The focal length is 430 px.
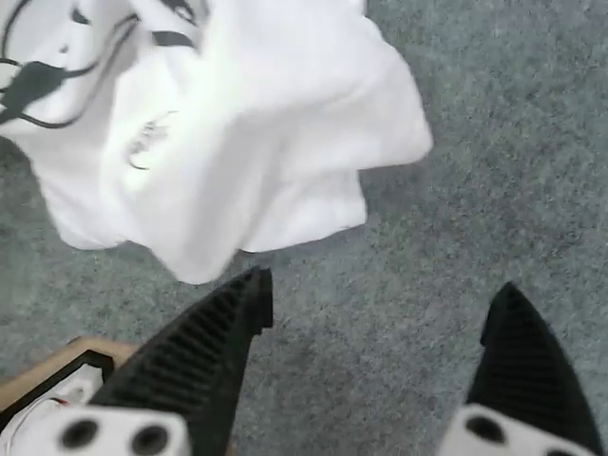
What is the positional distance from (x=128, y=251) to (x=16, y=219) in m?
0.053

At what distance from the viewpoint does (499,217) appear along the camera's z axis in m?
0.246

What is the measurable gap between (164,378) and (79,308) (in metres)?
0.159

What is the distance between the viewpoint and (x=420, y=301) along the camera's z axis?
0.817ft

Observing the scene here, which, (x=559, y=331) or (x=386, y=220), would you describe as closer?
(x=386, y=220)

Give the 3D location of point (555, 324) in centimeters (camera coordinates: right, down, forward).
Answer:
(15.8, 6.3, 26.7)

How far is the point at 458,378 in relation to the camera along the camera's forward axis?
26.4 cm

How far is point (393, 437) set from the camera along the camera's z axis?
26.5 centimetres

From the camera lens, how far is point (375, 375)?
0.254 m

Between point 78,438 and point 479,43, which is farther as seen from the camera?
point 479,43

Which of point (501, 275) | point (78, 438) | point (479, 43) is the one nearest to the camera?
point (78, 438)

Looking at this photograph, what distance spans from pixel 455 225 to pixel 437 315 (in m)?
0.054

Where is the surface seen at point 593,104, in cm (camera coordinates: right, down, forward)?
(16.4, -6.6, 24.1)

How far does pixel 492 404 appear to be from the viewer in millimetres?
81

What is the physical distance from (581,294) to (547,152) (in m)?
0.093

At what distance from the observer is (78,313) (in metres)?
0.221

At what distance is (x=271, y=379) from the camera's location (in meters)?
0.245

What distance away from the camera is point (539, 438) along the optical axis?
7.1 centimetres

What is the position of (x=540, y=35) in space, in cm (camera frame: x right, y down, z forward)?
(12.7, -9.9, 22.8)

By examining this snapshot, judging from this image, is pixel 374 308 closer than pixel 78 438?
No

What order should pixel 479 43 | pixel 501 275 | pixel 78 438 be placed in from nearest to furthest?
pixel 78 438
pixel 479 43
pixel 501 275

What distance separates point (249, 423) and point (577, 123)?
25.1cm

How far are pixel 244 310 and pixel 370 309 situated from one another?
148mm
